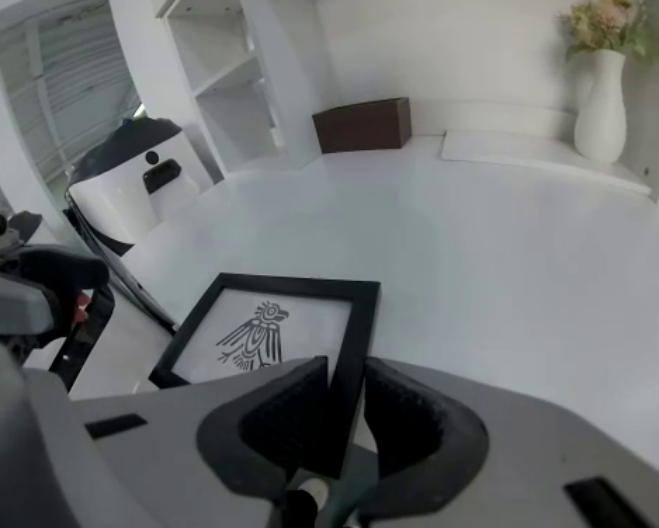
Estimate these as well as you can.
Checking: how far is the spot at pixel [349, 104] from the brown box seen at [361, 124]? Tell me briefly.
0.17 metres or so.
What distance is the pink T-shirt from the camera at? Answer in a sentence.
No pink T-shirt in view, so I can't say.
